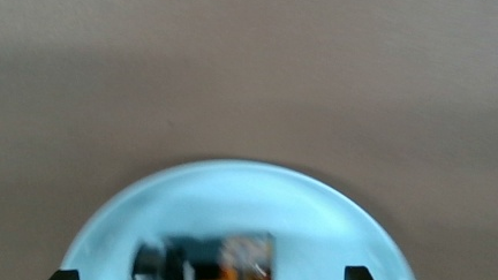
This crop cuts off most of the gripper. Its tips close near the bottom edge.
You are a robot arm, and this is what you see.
Depth-wise, along the approach, the light blue plate at column 323, row 232 lies in front of the fingers by 6.3 cm.
Laterally, the light blue plate at column 323, row 232 lies away from the gripper tips by 5.1 cm right.
